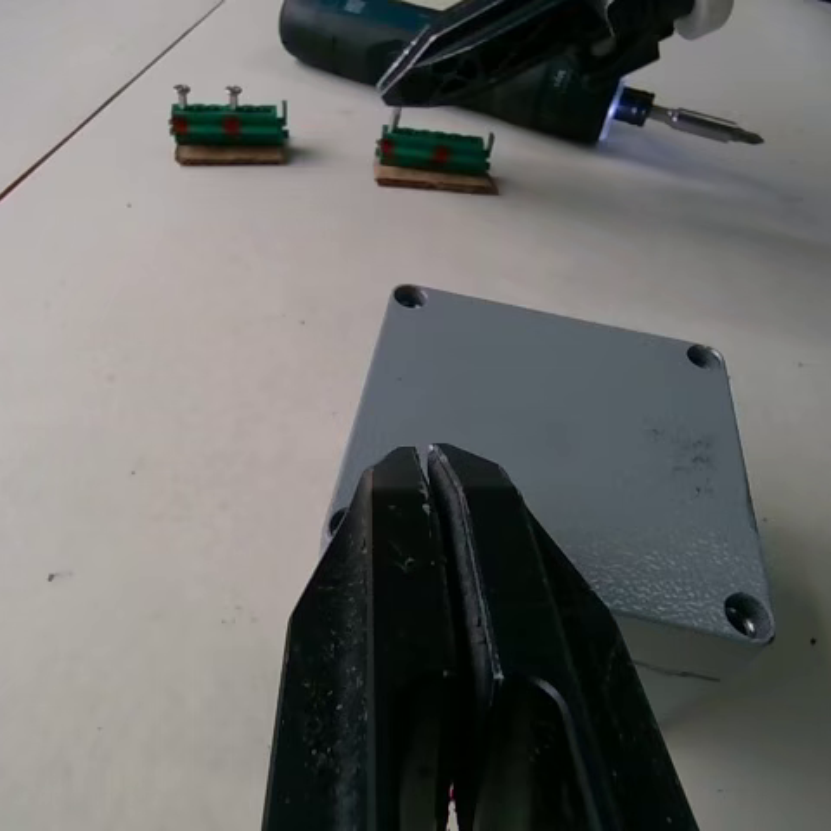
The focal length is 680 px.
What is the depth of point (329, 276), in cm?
24.2
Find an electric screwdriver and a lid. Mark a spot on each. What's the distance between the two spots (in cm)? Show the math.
Electric screwdriver: at (560, 108), depth ≈ 30.2 cm
Lid: at (568, 459), depth ≈ 12.9 cm
Offset in the image plane ≈ 15.4 cm
Depth offset = 30.2 − 12.9 = 17.3 cm
Straight-line distance = √(offset in the image plane² + depth offset²) = √(15.4² + 17.3²) = 23.2 cm
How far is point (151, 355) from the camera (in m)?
0.211
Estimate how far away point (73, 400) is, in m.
0.197
